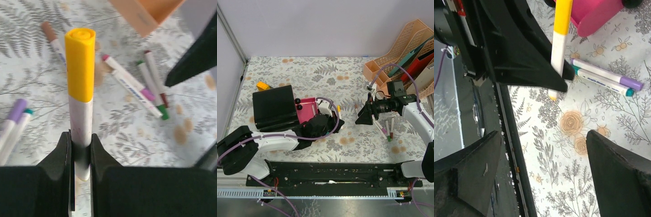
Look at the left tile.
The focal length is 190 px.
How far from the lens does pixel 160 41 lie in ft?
1.492

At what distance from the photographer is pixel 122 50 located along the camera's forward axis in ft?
1.220

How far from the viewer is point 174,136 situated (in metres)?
0.396

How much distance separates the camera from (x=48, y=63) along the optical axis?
10.70 inches

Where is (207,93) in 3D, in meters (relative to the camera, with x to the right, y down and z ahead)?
(0.246, -0.038, 0.517)

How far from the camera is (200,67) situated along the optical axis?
168 millimetres

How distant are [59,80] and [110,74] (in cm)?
9.7

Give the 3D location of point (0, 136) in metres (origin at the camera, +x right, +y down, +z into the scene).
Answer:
(-0.120, 0.031, 0.201)

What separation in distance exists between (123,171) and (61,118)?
23.8 centimetres

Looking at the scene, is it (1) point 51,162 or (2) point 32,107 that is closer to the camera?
(1) point 51,162

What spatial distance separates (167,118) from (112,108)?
0.410 ft

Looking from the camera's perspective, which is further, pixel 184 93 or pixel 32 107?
pixel 184 93

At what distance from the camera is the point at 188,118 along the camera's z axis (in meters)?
0.438

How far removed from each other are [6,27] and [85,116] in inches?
8.91

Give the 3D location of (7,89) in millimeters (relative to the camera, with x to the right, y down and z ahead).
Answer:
(-125, -24, 228)

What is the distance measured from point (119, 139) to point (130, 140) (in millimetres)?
22

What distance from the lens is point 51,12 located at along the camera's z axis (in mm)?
297

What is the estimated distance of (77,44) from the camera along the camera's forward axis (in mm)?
71

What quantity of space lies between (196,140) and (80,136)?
1.278 ft

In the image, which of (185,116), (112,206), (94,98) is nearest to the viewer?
(112,206)

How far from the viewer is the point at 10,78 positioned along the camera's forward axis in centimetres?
23.3

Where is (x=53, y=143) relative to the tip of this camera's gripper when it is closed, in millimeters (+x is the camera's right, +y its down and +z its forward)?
(-52, 25, 98)

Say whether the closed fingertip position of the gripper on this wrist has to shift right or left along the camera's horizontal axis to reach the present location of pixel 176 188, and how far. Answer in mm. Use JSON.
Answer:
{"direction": "right", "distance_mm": 31}

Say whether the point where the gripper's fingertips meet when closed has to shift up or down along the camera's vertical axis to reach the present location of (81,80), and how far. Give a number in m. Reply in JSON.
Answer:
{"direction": "up", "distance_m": 0.032}

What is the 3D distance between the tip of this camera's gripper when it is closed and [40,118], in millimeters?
118

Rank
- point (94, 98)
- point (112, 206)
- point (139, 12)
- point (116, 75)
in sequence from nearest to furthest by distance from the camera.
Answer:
1. point (112, 206)
2. point (94, 98)
3. point (116, 75)
4. point (139, 12)
